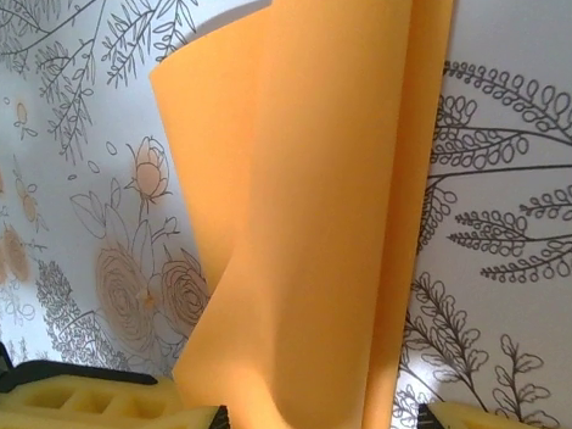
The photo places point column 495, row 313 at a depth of 3 in.
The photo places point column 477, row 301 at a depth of 3 in.
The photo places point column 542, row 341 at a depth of 3 in.
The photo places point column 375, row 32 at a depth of 3 in.
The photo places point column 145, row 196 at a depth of 6 in.
